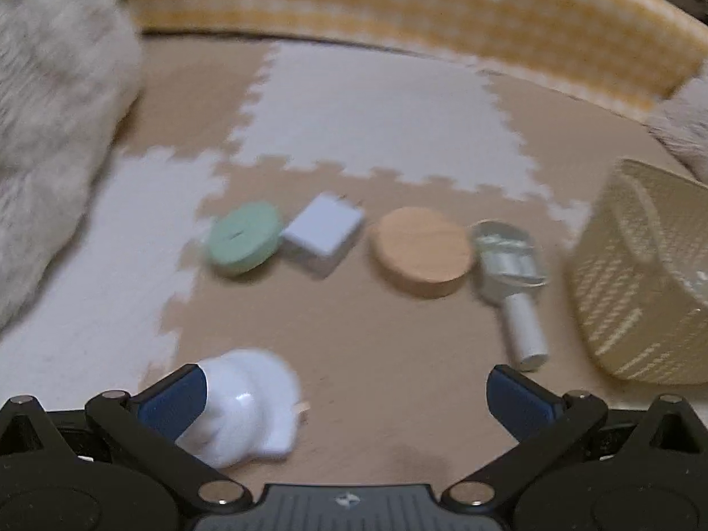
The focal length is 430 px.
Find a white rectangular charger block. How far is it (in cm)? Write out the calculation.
Location: (324, 233)
Edge pixels: (295, 217), (350, 249)
Size in the image = √((350 - 295)² + (249 - 217)²) = 64 px
Real size ≈ 4.0 cm
Depth = focal length · real size / size in the image = 430 · 4.0 / 64 = 26.9 cm
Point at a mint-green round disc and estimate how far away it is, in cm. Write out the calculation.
Location: (243, 239)
Edge pixels: (206, 258), (281, 219)
Size in the image = √((281 - 206)² + (258 - 219)²) = 85 px
Real size ≈ 5.2 cm
Depth = focal length · real size / size in the image = 430 · 5.2 / 85 = 26.3 cm
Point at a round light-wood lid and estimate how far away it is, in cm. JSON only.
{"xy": [422, 251], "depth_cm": 27.1}
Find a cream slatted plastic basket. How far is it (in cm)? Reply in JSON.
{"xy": [678, 293], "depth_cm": 17.1}
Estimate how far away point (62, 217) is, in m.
0.22
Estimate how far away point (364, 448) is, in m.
0.20
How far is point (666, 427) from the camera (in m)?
0.07
